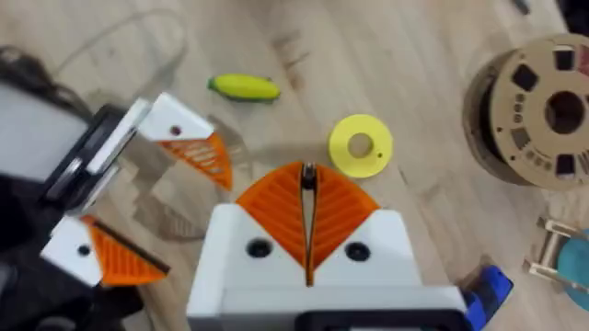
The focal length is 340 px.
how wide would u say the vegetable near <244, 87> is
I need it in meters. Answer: about 0.034 meters
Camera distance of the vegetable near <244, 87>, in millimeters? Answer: about 433 millimeters
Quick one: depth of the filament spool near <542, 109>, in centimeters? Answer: about 43.0 centimeters
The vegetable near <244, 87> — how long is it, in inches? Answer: about 3.7 inches
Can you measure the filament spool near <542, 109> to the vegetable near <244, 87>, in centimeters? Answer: about 38.3 centimeters
